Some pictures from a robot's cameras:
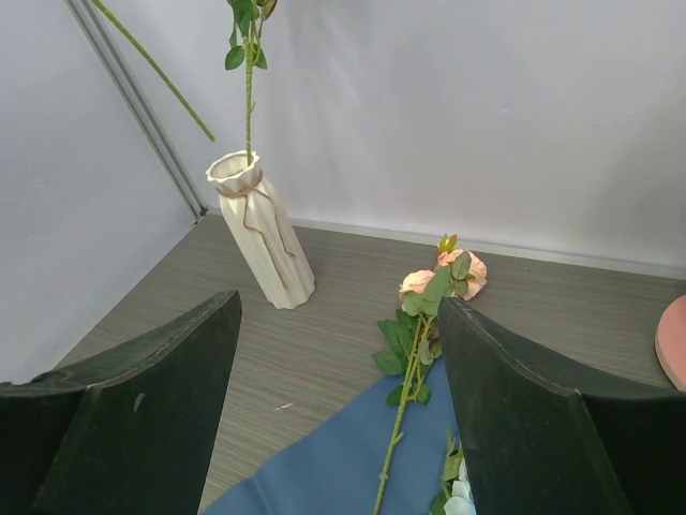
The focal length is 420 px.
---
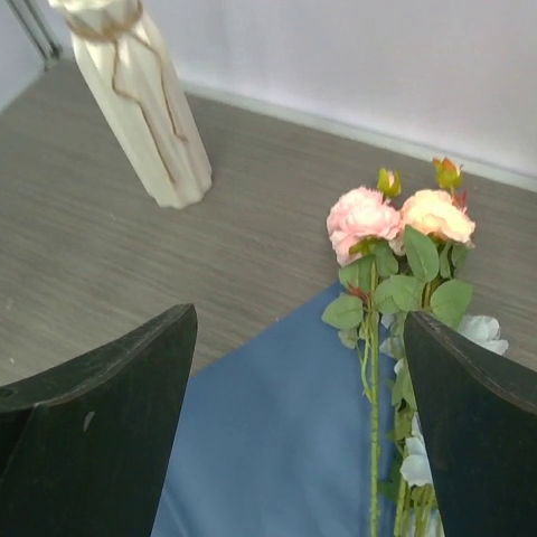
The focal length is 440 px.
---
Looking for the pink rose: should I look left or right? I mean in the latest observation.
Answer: Right.
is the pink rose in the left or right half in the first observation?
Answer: Right.
